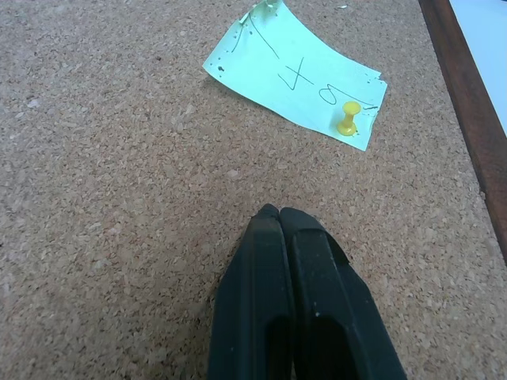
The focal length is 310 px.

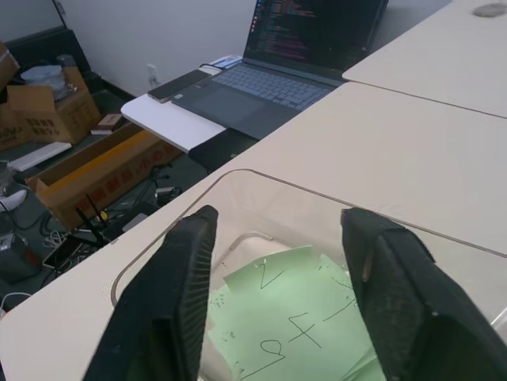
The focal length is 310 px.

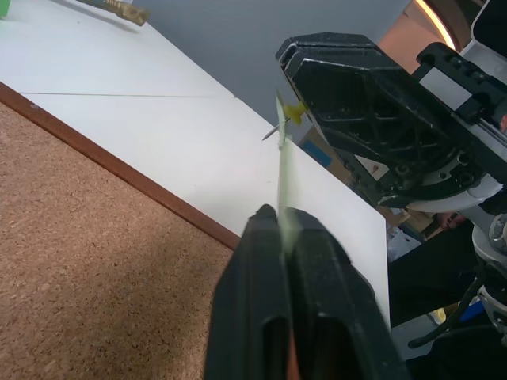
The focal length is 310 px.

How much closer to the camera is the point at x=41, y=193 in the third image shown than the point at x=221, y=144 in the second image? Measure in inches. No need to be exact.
15 inches.
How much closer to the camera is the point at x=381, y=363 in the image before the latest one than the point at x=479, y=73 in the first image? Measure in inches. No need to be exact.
3 inches.
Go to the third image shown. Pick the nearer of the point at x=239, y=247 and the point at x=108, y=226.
The point at x=239, y=247.
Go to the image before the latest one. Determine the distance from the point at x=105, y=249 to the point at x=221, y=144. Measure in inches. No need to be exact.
Approx. 14 inches.
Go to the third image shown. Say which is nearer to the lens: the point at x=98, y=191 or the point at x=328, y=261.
The point at x=328, y=261.
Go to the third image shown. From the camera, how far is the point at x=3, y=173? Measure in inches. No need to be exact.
Approx. 7 inches.
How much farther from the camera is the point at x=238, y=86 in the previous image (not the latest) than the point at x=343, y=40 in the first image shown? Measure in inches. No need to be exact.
21 inches.
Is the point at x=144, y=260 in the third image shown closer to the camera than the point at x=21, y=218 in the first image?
No.
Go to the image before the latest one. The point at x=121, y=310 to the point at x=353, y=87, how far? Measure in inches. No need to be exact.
Approx. 15 inches.
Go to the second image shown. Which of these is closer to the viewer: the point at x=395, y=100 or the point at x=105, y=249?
The point at x=105, y=249.
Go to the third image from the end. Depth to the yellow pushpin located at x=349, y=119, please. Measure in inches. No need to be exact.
Approx. 5 inches.
